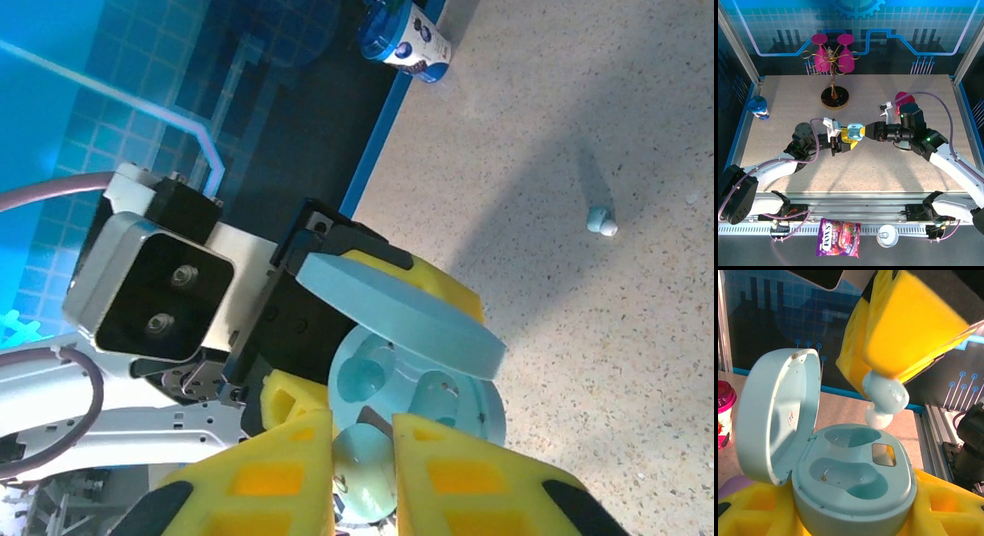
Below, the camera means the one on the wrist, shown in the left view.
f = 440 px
viewer distance to the earbud seen at (366, 475): 0.09 meters
farther target (the case seen at (430, 391), the surface at (197, 98)): The surface at (197, 98)
range to the surface at (13, 293): 0.60 meters
the surface at (267, 447) vs the surface at (613, 487) nearer: The surface at (267, 447)
depth of the surface at (661, 47): 0.35 meters
farther item, the surface at (562, 304) vs the surface at (340, 321): The surface at (562, 304)
Euclidean distance the surface at (13, 293) to the earbud seen at (366, 475): 0.71 meters
